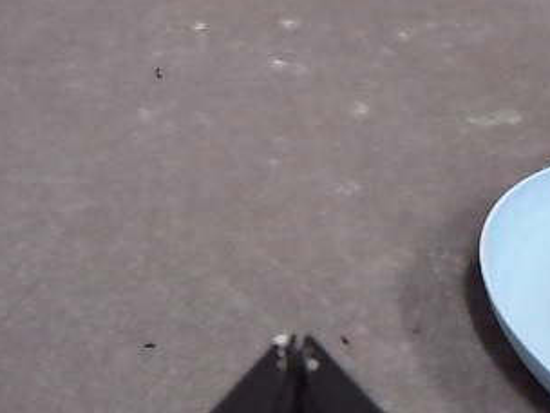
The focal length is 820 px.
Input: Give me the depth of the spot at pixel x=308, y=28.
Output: The spot at pixel x=308, y=28 sits about 58.5cm away.
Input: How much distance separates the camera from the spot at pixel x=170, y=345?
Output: It's about 30.7cm away.
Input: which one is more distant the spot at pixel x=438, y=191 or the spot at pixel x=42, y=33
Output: The spot at pixel x=42, y=33, by depth.
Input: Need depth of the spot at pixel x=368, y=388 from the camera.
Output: It's about 28.9cm away.
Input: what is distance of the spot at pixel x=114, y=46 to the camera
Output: About 54.7cm from the camera.
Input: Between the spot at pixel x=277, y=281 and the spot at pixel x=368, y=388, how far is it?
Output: About 6.8cm, straight-line.
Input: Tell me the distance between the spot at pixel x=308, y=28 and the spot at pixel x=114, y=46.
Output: Roughly 13.7cm.
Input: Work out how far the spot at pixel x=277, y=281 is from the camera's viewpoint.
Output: It's about 33.9cm away.
